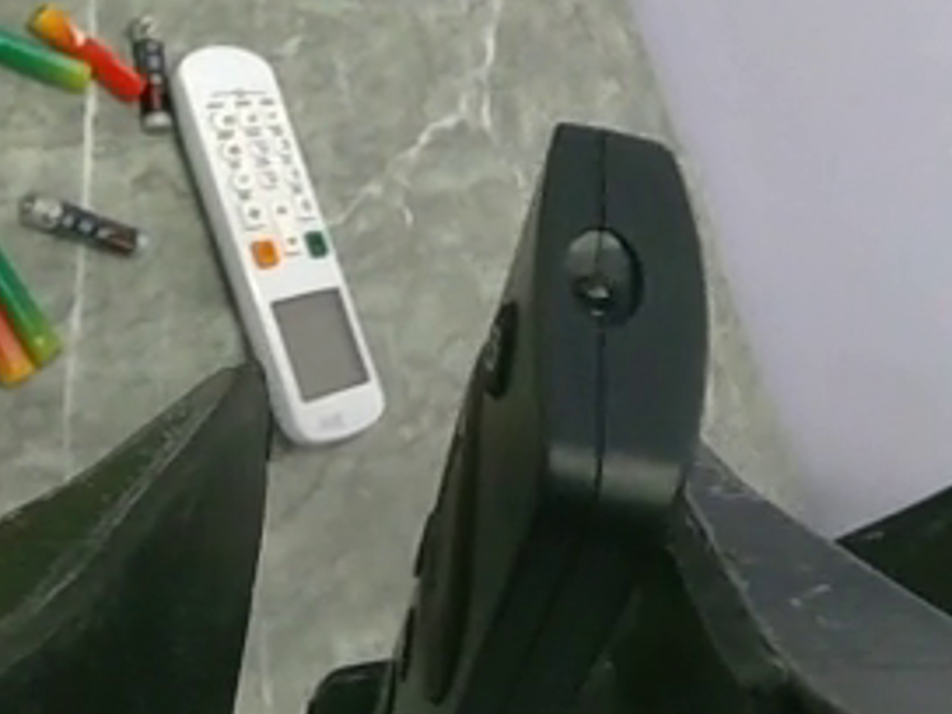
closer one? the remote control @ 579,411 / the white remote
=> remote control
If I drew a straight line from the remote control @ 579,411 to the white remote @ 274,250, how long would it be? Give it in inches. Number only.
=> 15.3
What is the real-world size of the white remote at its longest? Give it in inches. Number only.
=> 5.7
